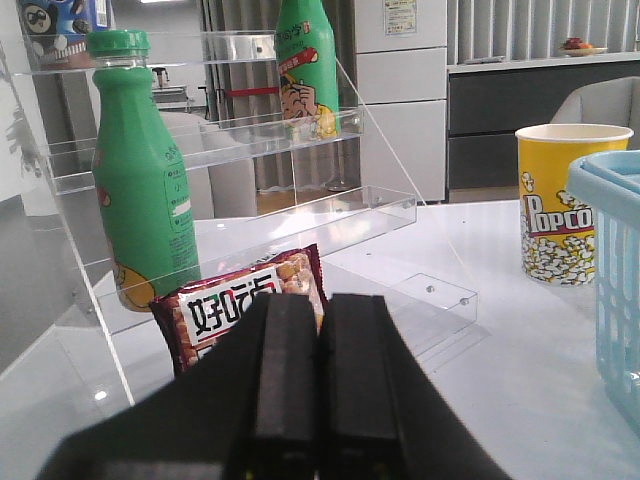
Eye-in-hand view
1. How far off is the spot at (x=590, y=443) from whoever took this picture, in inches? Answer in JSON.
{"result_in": 13.9}
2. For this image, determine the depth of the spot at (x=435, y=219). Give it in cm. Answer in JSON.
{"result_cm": 85.3}
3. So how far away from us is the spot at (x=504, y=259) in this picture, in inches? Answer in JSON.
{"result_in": 26.5}
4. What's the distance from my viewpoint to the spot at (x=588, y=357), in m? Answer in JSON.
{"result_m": 0.450}
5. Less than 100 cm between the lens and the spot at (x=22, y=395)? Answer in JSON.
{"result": true}
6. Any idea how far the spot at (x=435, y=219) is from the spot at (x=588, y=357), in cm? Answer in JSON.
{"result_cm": 42.4}
